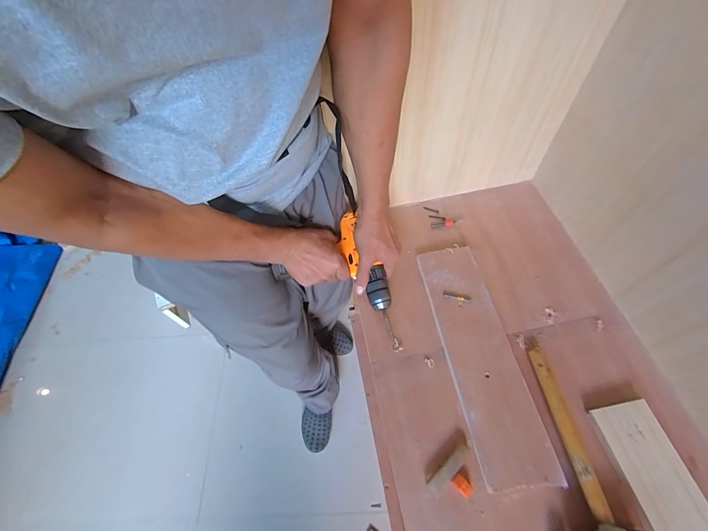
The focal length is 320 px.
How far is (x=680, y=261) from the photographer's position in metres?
0.455

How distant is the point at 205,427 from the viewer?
52.57 inches

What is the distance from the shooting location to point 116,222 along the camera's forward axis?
0.328m

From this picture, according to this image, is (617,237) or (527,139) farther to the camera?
(527,139)

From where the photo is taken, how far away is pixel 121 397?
4.444 ft

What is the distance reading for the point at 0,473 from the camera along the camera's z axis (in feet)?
3.583

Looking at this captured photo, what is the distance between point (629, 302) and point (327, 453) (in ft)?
3.071

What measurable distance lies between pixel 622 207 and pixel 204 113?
616mm

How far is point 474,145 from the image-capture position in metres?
0.612

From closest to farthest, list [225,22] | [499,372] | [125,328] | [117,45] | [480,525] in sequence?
[117,45], [225,22], [480,525], [499,372], [125,328]

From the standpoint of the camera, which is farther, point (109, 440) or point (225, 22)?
point (109, 440)

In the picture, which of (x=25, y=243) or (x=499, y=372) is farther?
(x=25, y=243)

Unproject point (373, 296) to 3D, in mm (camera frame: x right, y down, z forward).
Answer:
(35, 55, 575)

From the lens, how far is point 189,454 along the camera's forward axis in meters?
1.286

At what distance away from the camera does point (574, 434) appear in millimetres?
442

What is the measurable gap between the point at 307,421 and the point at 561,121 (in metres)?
1.052

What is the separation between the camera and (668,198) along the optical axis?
1.486ft

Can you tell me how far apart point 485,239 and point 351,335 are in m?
0.710

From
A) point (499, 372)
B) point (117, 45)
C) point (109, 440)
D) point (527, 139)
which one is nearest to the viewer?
point (117, 45)

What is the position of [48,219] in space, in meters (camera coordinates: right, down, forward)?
(-0.256, -0.039, 0.272)

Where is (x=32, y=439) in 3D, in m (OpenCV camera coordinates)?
(-1.154, 0.624, 1.165)

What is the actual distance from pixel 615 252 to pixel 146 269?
0.764 meters

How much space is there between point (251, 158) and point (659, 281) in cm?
60.3
